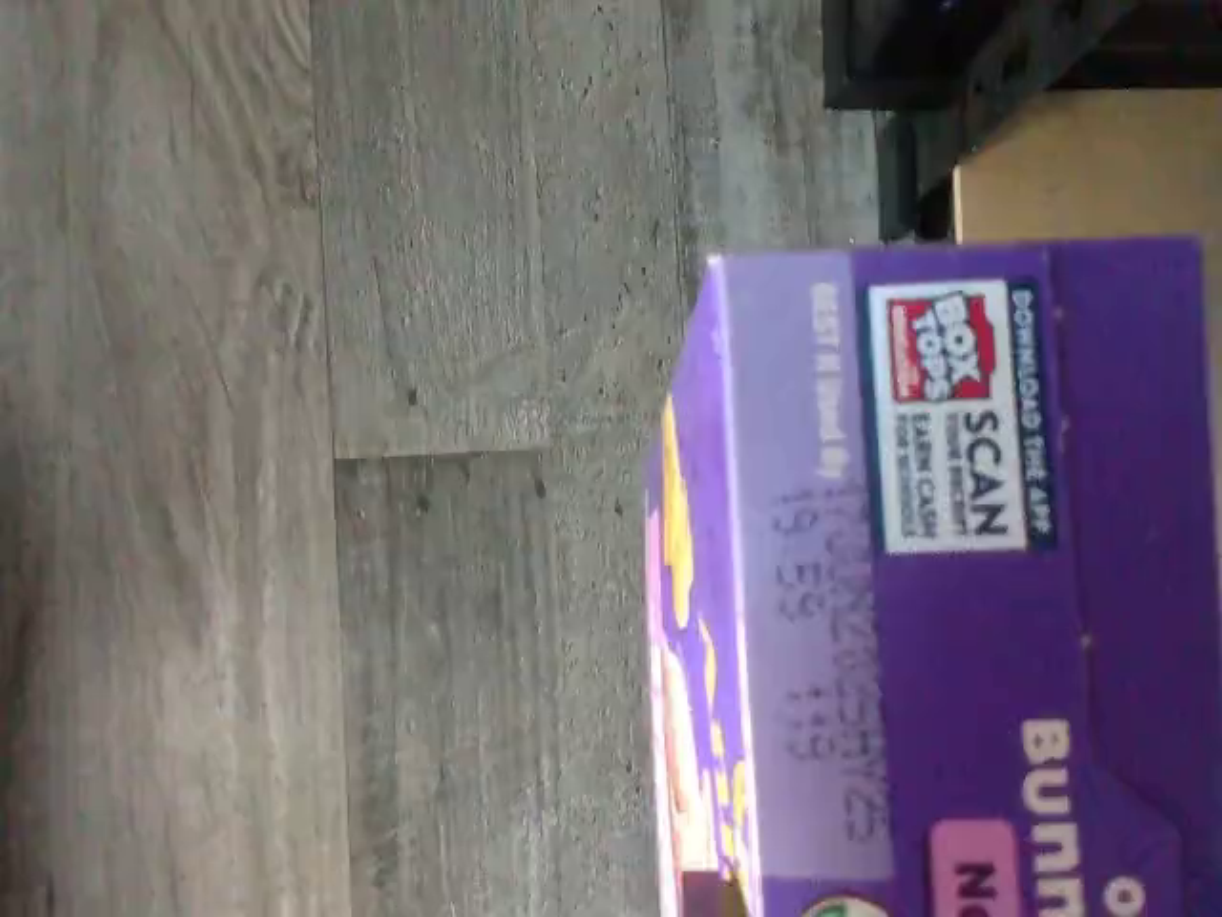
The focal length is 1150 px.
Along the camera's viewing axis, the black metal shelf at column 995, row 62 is 366 mm out.
